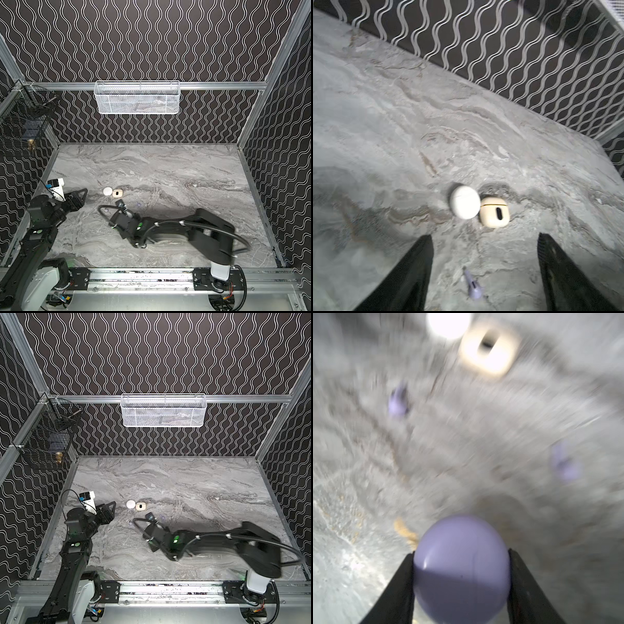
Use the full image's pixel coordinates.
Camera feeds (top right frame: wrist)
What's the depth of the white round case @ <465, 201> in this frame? 27.3 centimeters
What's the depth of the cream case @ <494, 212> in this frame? 28.2 centimeters
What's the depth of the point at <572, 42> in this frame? 48.0 centimeters
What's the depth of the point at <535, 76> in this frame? 55.9 centimeters
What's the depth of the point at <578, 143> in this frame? 66.6 centimeters
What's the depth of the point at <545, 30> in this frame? 45.2 centimeters
